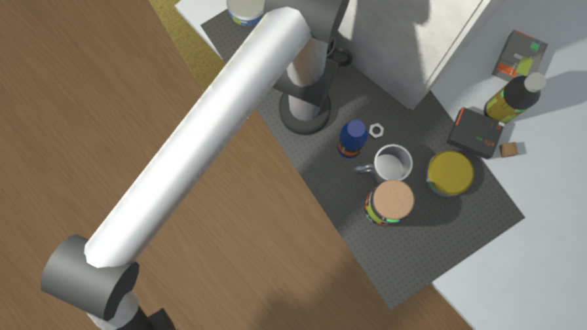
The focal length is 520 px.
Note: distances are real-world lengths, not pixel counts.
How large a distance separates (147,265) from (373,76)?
3.963ft

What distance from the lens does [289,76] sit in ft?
2.630

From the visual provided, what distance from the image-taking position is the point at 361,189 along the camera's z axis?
3.294 ft

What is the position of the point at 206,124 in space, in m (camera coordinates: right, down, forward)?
(-0.099, -0.046, 0.597)

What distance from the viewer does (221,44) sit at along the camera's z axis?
106.5cm

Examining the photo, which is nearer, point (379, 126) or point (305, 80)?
point (305, 80)

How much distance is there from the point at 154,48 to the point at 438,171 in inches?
55.16

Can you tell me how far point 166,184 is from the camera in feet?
1.971

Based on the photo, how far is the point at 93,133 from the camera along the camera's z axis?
6.439 feet

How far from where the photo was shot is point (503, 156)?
100.0cm

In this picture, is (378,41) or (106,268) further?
(378,41)

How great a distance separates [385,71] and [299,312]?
1116 mm

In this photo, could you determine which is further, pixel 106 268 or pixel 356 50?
pixel 356 50

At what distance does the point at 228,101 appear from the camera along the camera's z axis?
1.954ft

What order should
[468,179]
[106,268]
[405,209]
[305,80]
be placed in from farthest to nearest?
[468,179] > [405,209] > [305,80] > [106,268]

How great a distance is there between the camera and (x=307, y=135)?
102.0 cm

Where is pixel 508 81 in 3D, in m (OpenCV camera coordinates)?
(0.426, -0.166, 1.036)

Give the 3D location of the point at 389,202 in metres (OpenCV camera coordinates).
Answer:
(0.160, 0.063, 0.870)

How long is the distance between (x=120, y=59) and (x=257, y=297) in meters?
1.042

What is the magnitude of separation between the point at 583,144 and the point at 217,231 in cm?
124.1

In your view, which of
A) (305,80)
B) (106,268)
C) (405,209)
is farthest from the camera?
(405,209)

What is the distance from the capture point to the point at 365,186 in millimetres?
1005

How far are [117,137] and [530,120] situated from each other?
146.2 cm
